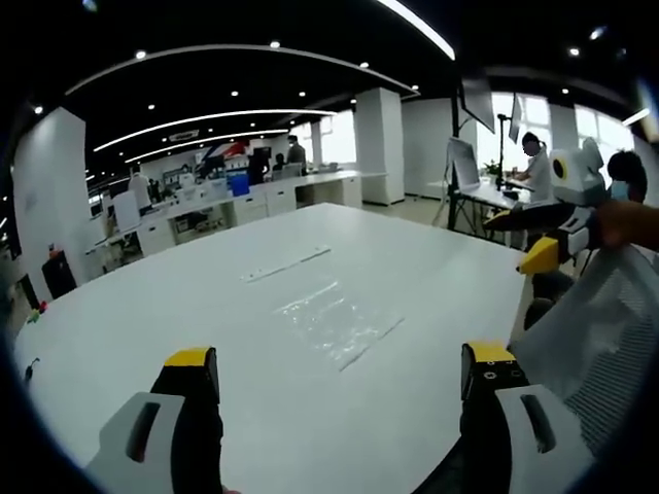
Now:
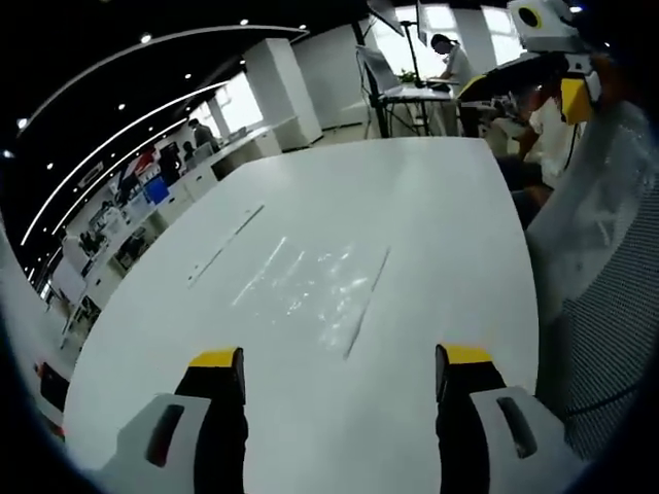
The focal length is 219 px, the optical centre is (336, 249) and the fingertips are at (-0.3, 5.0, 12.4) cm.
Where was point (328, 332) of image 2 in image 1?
[335, 353]
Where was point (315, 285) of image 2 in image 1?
[341, 323]
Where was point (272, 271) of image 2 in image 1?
[315, 301]
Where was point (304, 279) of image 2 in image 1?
[335, 316]
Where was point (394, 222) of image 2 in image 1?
[418, 302]
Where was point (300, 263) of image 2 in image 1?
[338, 304]
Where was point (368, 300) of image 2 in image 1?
[370, 345]
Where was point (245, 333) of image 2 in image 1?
[269, 340]
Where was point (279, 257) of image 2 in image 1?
[325, 294]
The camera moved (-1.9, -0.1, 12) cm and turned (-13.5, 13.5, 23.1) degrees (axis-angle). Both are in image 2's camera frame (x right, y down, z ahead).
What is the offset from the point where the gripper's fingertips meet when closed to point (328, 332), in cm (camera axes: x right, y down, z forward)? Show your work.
In image 1: (335, 353)
Lens distortion: too large to triangulate
Depth ≈ 24.1 cm
Right of the camera ≈ -1.0 cm
Down from the camera ≈ 9.7 cm
Offset = (right, down, depth) − fingertips = (-1.0, 9.7, 24.1) − (-0.3, 5.0, 12.4) = (-0.7, 4.7, 11.7) cm
Would the fingertips close on that exact spot? no
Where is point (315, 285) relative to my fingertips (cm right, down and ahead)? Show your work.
In image 1: (341, 323)
Lens distortion: too large to triangulate
Depth ≈ 30.1 cm
Right of the camera ≈ -2.9 cm
Down from the camera ≈ 5.1 cm
Offset = (right, down, depth) − fingertips = (-2.9, 5.1, 30.1) − (-0.3, 5.0, 12.4) = (-2.6, 0.1, 17.7) cm
Would the fingertips close on that exact spot? no
